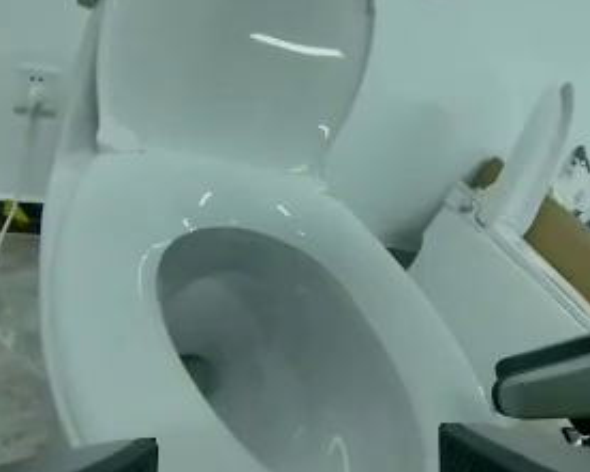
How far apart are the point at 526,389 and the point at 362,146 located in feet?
2.837

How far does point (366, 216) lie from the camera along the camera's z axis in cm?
115.1

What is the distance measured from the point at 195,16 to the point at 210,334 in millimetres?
421

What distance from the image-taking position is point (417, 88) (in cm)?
89.8

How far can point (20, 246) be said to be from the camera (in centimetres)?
62.1

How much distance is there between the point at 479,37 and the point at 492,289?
0.780m

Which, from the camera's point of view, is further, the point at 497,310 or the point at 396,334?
the point at 497,310

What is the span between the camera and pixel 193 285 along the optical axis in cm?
43.5

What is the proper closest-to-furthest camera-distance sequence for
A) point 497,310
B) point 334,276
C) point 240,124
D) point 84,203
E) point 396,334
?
point 84,203
point 396,334
point 334,276
point 240,124
point 497,310

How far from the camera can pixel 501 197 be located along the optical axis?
0.836 metres

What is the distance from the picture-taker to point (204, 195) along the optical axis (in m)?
0.336

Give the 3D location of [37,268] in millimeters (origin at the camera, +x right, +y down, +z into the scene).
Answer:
(-587, 62, 617)

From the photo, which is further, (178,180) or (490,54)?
(490,54)

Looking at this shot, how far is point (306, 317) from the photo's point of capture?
14.96 inches

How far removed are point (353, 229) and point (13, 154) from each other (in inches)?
27.88

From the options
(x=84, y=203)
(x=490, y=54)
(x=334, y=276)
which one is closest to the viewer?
(x=84, y=203)

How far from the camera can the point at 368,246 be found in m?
0.388

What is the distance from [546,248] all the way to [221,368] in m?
1.189

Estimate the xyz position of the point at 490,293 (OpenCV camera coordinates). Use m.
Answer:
(0.567, 0.159, 0.844)

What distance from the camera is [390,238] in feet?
4.240

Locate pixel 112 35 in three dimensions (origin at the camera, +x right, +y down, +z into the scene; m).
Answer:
(-0.191, -0.217, 0.289)

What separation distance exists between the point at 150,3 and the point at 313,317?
0.400m
